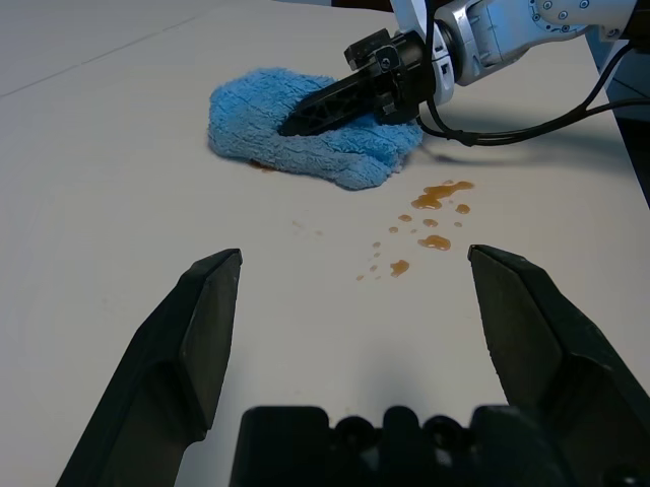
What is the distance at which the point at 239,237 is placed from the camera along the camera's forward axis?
0.795 ft

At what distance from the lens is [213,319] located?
9.8 centimetres

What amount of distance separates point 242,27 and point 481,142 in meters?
0.469

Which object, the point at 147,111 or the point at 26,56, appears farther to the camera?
the point at 26,56

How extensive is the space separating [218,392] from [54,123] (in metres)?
0.367

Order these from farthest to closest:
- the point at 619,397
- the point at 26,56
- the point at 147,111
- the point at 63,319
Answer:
the point at 26,56
the point at 147,111
the point at 63,319
the point at 619,397

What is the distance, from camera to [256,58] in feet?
1.657

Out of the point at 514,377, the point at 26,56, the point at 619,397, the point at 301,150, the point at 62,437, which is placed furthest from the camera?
the point at 26,56

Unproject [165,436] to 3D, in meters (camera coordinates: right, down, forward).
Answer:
(-0.031, 0.037, 0.078)

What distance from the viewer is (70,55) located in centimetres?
50.3

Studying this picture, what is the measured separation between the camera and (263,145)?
0.300m

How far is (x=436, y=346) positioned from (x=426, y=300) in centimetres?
2.8

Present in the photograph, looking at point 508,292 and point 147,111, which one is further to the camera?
point 147,111

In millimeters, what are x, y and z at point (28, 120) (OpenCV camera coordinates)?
(-267, -112, 360)

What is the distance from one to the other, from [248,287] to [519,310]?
14.7 centimetres

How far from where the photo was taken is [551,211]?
0.267 meters

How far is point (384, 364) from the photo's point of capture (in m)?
0.177

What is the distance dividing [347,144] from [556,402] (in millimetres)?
237

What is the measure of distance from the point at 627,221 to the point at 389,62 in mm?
188

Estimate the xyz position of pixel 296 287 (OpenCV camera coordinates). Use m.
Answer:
(-0.015, 0.022, 0.212)

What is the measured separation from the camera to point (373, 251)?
23.5 centimetres

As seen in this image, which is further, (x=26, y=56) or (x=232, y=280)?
(x=26, y=56)

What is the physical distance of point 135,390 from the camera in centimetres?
7.0
